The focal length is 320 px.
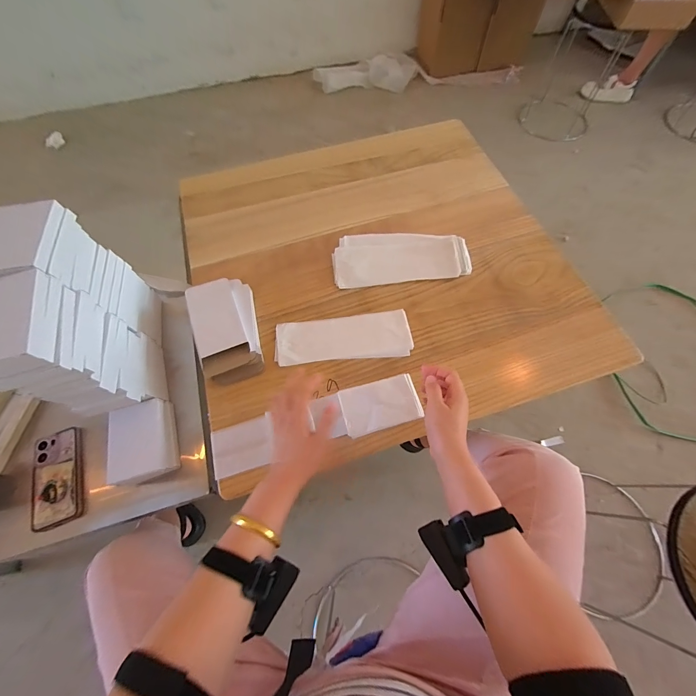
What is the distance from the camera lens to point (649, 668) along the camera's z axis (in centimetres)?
76.2

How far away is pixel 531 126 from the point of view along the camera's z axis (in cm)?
169.5

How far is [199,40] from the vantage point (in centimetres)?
172.7

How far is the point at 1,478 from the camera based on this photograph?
0.61m

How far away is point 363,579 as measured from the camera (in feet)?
2.83

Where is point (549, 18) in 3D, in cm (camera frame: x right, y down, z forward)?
(107.5, -175.8, 169.0)

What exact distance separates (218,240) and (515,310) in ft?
2.15

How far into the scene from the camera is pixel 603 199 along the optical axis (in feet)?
5.04

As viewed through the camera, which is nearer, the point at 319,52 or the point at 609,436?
the point at 609,436

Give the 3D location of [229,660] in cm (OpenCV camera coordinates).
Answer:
(-11.1, 29.4, 29.8)

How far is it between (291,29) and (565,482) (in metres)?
2.41

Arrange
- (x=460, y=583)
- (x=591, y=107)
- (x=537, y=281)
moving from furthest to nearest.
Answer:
1. (x=591, y=107)
2. (x=537, y=281)
3. (x=460, y=583)

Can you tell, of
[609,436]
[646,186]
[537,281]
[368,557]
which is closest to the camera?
[537,281]

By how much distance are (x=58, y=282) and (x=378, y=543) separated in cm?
94.3

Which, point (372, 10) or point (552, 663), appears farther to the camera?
point (372, 10)

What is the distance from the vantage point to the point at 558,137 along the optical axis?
5.516 ft

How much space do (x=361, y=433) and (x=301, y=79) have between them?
7.089 ft

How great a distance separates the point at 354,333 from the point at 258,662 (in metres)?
0.51

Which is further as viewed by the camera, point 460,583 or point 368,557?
point 368,557

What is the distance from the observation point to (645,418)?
1.03 meters

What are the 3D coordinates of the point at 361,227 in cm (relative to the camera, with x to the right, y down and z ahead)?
(3.0, -27.2, 71.8)

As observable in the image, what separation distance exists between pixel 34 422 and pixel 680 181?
8.086 ft

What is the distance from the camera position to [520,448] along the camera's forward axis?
0.48m
